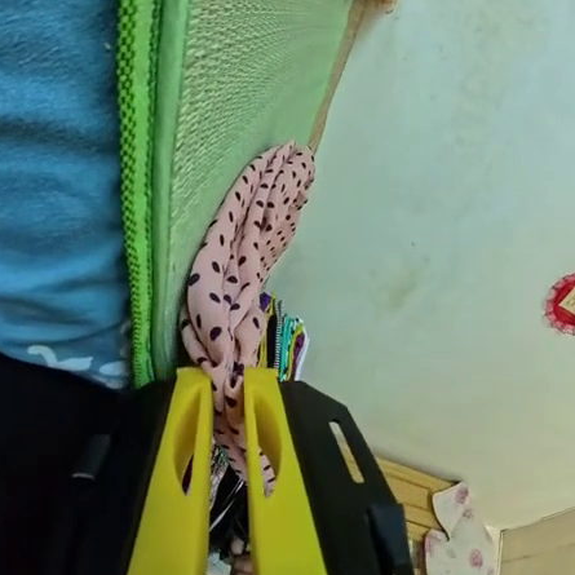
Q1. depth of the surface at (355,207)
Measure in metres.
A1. 1.459 metres

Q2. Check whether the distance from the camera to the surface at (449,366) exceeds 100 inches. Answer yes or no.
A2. no

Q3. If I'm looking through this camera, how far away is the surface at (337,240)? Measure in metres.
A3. 1.584 metres

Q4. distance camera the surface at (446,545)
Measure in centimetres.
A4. 209.4 centimetres

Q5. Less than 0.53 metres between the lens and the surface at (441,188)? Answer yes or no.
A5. no

